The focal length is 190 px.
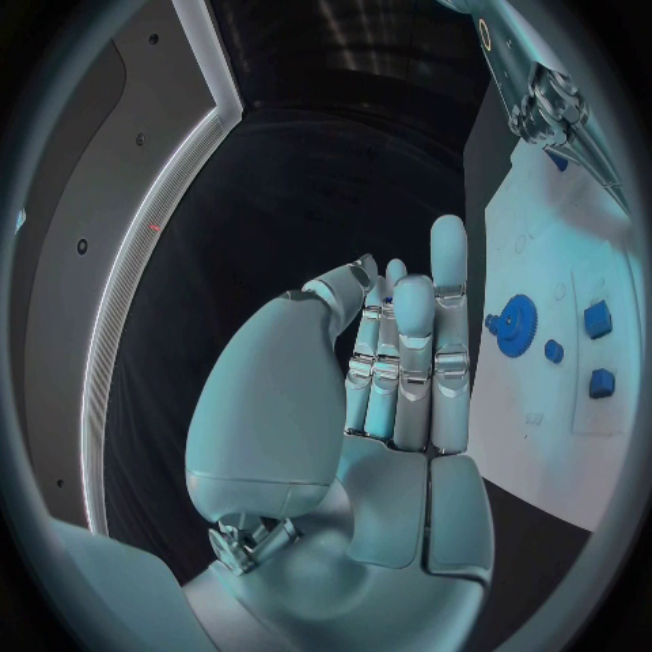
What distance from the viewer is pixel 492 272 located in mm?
242

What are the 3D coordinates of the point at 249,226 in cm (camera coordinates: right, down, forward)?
(-38.7, -39.3, 80.5)

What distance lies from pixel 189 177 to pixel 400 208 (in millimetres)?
1510

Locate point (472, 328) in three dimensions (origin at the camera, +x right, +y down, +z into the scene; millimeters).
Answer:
(256, 2, 271)

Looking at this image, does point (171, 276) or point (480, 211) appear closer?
point (480, 211)

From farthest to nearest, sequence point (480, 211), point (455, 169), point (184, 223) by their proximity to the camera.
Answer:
point (184, 223) → point (455, 169) → point (480, 211)

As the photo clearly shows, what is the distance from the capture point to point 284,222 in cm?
77.0

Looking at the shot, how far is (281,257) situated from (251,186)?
45.0cm

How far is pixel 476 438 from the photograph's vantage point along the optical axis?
197 millimetres

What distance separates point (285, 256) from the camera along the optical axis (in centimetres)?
74.2

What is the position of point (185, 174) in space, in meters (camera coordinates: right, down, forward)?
(-1.098, -0.935, 0.975)

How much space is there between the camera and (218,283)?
78.9 centimetres

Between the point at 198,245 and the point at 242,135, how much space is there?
2.472 feet

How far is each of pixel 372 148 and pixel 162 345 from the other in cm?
143.1

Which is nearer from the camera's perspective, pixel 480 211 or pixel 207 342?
pixel 480 211

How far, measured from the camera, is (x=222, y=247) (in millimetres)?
820

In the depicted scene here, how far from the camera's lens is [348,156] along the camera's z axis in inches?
30.23

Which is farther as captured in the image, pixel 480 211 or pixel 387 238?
pixel 387 238

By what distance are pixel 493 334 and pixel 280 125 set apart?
1.378 meters

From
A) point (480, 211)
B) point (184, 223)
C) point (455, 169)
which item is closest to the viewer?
point (480, 211)

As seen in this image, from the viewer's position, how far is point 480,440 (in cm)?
18.7

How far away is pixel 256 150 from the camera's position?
2.957ft

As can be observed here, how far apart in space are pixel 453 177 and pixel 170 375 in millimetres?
1663
